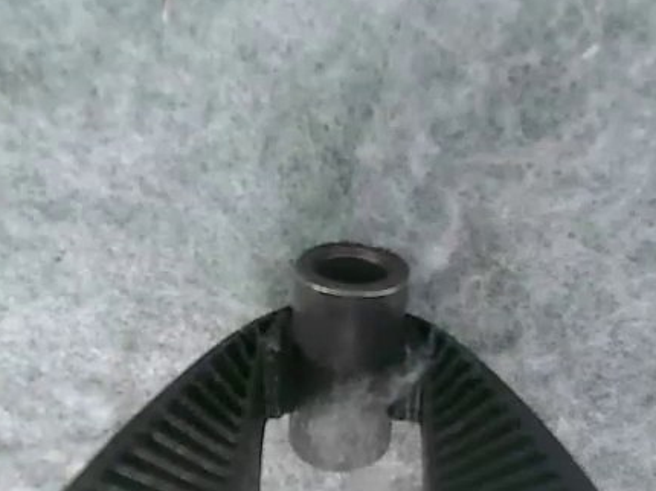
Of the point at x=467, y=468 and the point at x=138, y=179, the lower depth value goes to the point at x=467, y=468.
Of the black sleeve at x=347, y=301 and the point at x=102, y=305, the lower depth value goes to the black sleeve at x=347, y=301.
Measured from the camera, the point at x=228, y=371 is 10.9 cm away.
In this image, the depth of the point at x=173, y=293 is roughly 12.6 cm.
